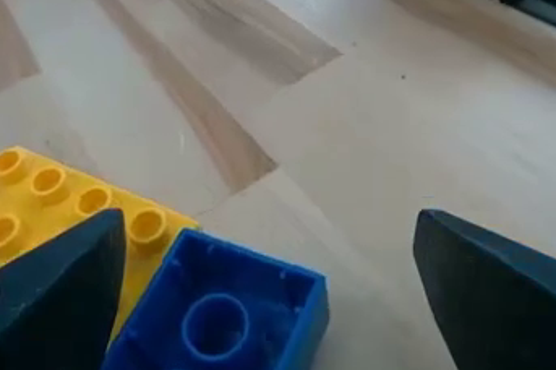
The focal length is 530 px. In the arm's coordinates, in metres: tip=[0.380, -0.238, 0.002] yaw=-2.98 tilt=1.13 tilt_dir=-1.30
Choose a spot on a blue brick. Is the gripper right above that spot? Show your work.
Blue brick: pixel (214, 333)
Where the gripper would land: (287, 267)
Gap right in the picture ≈ -0.014 m
Gap up in the picture ≈ -0.018 m
Picture right, in the arm's axes = (cos(yaw), sin(yaw)) = (cos(-2.98), sin(-2.98)) = (-0.987, -0.161)
Picture up, in the arm's axes = (-sin(yaw), cos(yaw)) = (0.161, -0.987)
Move = gap right · picture right + gap up · picture up = -0.014 · (-0.987, -0.161) + (-0.018) · (0.161, -0.987) = (0.011, 0.020) m
Target = tip + move = (0.380, -0.238) + (0.011, 0.020) = (0.391, -0.218) m
Distance to move = √(0.011² + 0.020²) = 0.023 m
Lined up (within 0.02 m)? 0.023 ≥ 0.02, so no
